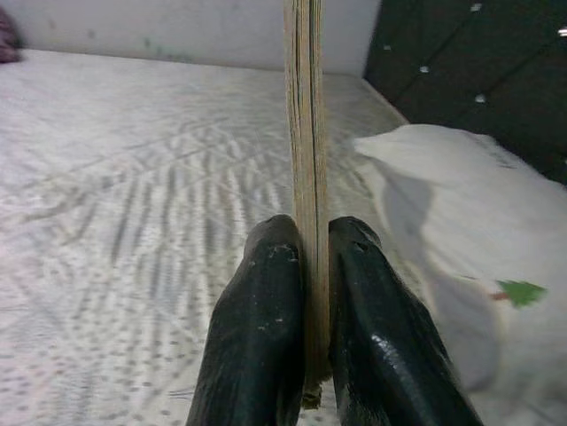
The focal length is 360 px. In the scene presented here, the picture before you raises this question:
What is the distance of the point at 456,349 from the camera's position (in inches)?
18.05

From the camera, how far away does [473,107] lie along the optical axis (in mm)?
866

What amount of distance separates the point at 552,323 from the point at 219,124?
802mm

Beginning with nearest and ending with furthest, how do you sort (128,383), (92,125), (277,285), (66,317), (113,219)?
(277,285)
(128,383)
(66,317)
(113,219)
(92,125)

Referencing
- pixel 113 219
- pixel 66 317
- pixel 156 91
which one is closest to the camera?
pixel 66 317

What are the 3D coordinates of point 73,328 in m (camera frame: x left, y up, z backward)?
(0.260, -0.145, -0.440)

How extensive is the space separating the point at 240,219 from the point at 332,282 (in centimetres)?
58.2

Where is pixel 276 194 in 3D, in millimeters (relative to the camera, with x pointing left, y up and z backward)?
(17, 34, -726)

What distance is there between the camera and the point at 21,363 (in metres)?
0.401

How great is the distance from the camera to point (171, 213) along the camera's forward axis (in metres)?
0.637

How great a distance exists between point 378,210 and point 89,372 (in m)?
0.532

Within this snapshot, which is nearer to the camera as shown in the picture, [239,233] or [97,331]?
[97,331]

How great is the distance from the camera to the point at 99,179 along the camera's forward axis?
2.261ft

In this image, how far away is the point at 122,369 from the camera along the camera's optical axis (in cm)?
40.9

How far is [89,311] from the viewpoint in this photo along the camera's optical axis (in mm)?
461

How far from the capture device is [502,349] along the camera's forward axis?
40.0 centimetres

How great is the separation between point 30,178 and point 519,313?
0.807 m

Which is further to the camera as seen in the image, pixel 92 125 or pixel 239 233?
pixel 92 125

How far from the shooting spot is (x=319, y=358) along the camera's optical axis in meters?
0.075

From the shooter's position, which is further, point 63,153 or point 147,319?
point 63,153

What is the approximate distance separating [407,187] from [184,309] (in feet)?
1.336

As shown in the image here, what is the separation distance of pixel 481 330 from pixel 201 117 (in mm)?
808

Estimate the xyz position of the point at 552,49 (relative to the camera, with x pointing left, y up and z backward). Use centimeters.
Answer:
(-50.5, 30.6, -67.4)
